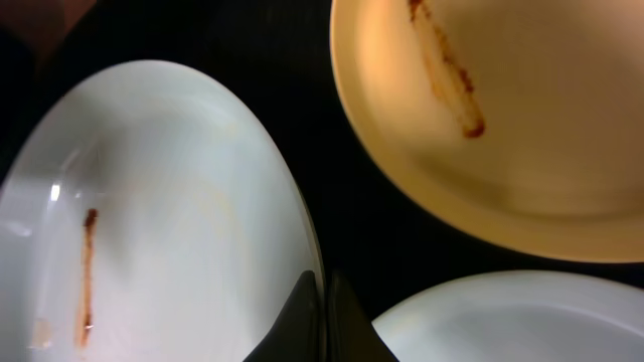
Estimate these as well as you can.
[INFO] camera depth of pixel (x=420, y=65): 0.151 m
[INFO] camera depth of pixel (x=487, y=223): 0.134 m
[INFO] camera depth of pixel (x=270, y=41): 0.171 m
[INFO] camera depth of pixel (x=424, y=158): 0.147 m
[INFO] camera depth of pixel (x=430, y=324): 0.131 m
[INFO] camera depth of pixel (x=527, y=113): 0.141 m
